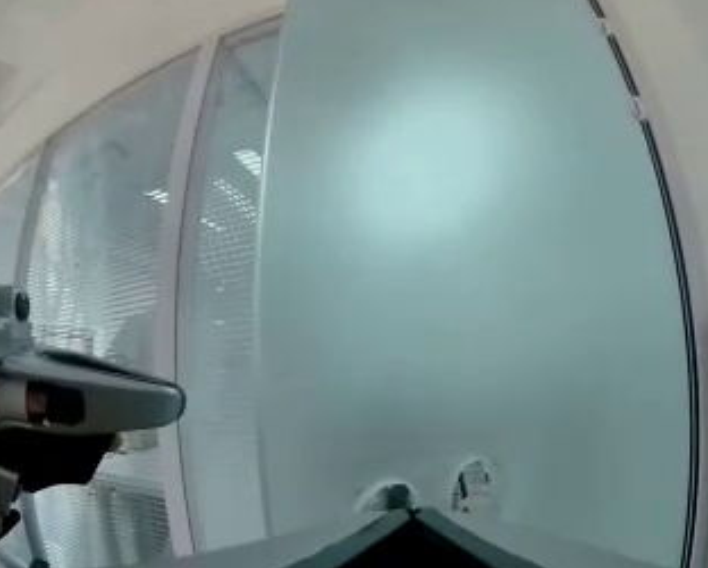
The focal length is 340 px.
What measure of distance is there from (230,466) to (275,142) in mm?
851

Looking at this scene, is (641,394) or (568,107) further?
(568,107)

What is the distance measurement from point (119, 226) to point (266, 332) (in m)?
0.690

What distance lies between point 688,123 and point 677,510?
3.057 feet

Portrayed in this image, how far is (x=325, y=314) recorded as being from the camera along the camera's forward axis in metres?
0.784

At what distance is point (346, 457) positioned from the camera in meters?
0.696

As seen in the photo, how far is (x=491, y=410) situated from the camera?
2.045 feet

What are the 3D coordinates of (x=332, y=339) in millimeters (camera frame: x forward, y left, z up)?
(768, 50, -124)

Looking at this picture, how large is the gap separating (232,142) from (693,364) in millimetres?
1300

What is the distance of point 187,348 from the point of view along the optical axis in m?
0.881

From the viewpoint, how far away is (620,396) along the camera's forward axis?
0.537 m

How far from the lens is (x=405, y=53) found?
902 millimetres

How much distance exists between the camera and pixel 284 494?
0.711m

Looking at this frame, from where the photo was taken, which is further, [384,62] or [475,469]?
[384,62]

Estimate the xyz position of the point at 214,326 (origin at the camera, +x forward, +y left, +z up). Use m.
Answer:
(0.868, 0.360, -0.100)

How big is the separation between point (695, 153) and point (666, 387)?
0.572 meters

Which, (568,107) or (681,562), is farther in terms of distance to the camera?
(568,107)

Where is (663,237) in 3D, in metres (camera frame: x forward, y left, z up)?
(0.577, -0.678, 0.134)

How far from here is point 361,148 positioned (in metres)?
0.860

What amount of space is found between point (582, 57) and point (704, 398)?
3.035 feet

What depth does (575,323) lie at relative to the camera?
607 mm
